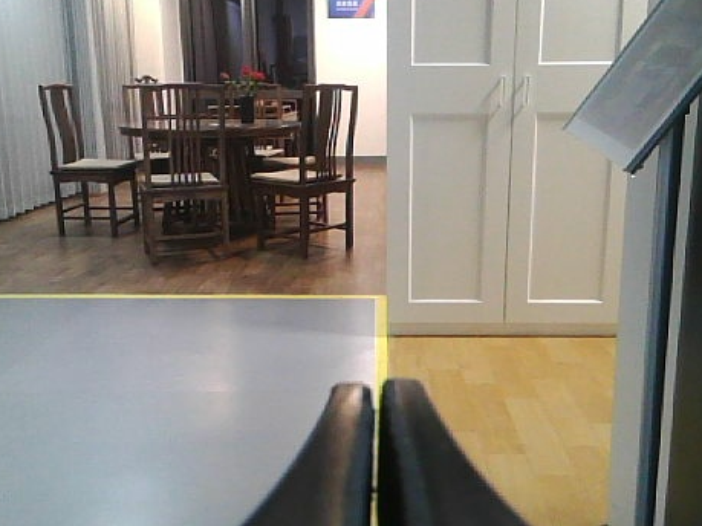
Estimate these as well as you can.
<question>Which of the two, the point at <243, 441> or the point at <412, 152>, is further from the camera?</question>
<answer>point at <412, 152></answer>
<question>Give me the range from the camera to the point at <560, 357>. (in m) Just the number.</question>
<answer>3.06</answer>
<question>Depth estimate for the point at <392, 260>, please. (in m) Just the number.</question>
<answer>3.24</answer>
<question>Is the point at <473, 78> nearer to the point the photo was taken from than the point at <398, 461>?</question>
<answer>nope</answer>
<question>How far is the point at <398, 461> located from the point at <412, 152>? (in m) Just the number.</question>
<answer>3.09</answer>
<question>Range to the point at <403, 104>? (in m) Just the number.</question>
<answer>3.08</answer>
